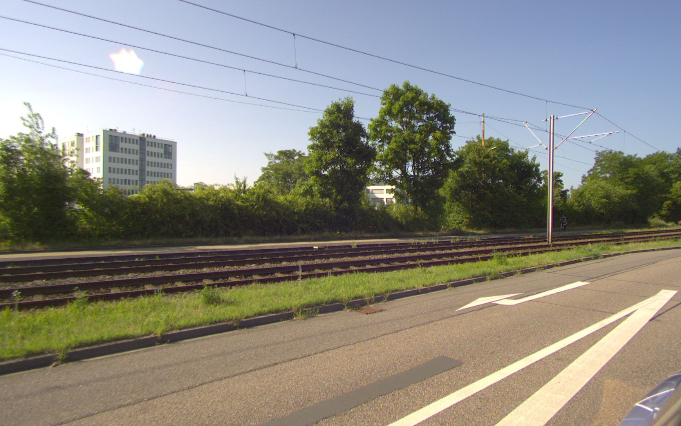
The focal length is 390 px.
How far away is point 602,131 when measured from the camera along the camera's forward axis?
20.9m

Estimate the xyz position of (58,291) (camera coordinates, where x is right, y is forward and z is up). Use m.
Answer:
(-5.86, 8.01, -1.56)

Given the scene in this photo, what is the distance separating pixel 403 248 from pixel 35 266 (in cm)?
1420

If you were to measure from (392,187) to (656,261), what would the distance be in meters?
22.0

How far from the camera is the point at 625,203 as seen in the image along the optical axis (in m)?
57.0

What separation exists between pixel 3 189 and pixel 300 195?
16187 millimetres

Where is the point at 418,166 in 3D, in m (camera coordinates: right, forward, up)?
(6.34, 31.83, 3.66)

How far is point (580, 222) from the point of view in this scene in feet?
165

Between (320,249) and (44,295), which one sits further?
(320,249)

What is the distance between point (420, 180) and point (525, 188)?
54.1 feet

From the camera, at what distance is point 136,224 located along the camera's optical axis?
19.0 meters

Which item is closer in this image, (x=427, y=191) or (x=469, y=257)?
(x=469, y=257)

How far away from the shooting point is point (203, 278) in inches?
382

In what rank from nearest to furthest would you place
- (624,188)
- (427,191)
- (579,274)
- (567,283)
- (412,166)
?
(567,283) → (579,274) → (427,191) → (412,166) → (624,188)

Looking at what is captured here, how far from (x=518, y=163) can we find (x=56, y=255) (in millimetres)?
39220

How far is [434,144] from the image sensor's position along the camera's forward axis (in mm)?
28515

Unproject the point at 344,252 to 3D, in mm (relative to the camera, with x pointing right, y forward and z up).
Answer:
(185, 16539, -1614)

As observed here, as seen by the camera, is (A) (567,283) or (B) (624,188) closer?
(A) (567,283)

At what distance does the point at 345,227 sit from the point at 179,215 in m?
11.2

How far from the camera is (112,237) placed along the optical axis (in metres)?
18.4

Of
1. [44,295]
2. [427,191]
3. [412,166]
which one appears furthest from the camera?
[412,166]

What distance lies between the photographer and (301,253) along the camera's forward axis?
15.7 m

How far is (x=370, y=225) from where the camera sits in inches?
1129
